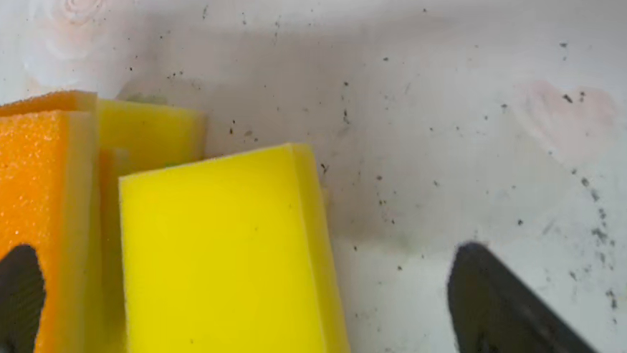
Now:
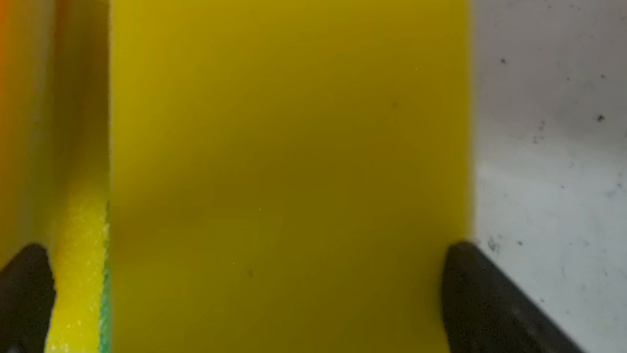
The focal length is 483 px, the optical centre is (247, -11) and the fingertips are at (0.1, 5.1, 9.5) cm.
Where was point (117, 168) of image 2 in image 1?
[130, 312]
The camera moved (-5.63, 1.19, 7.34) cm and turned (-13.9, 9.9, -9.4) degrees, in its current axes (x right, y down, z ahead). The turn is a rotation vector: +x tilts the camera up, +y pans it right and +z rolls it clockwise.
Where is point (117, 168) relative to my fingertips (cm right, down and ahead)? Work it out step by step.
In image 1: (130, 312)
Lens distortion: small
Corrected for the turn = (130, 312) rotated by (13.9, -9.9, 9.4) degrees = (16, 150)
Shift in x = 16 - 117 = -101 px
Pixels from centre = 16 - 247 = -231 px
Depth = (focal length * move right - pixels from centre * move ahead) / shift = (483 * (-5.63) - (-231) * 7.34) / (-101) = (-2719.29 - (-1695.54)) / (-101) = -1023.75 / (-101) = 10.1 cm
Right of the camera ~ -2.7 cm
Down from the camera ~ 3.5 cm
From the fingertips = (right, down, depth) - fingertips = (-2.7, 3.5, 10.1) - (0.1, 5.1, 9.5) = (-2.8, -1.6, 0.6) cm
Between the fingers? maybe
